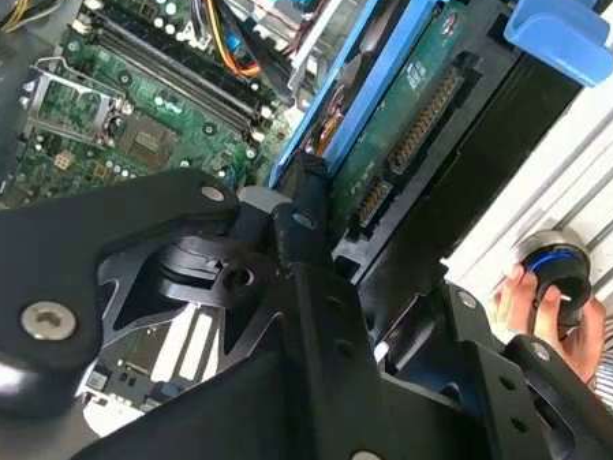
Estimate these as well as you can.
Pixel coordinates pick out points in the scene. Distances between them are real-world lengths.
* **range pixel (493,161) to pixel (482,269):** 426 mm
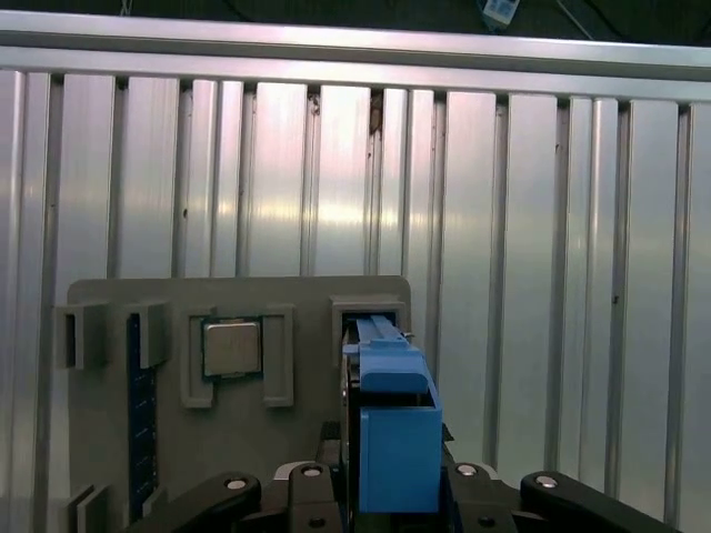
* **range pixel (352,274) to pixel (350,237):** 24 mm
